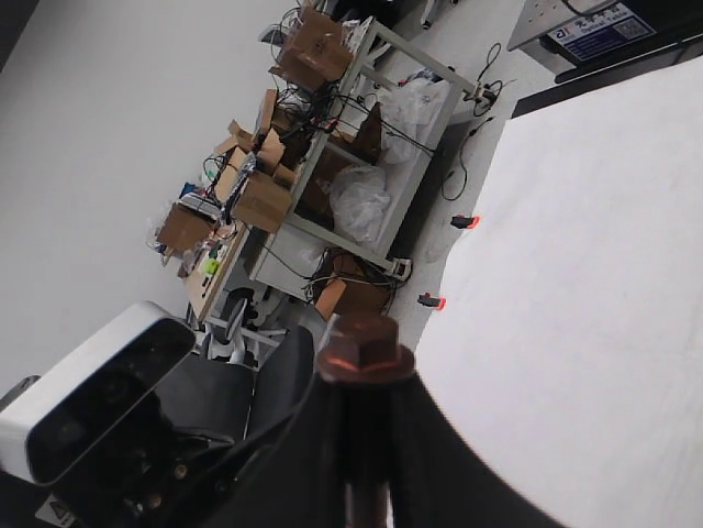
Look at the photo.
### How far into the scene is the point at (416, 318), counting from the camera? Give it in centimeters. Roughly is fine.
217

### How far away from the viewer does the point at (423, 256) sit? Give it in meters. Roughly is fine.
2.32

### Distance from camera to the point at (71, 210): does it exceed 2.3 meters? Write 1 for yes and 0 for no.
1

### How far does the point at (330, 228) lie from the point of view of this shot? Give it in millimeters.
2555

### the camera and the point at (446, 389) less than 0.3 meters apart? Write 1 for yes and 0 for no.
0

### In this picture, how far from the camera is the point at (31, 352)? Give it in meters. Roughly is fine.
3.40

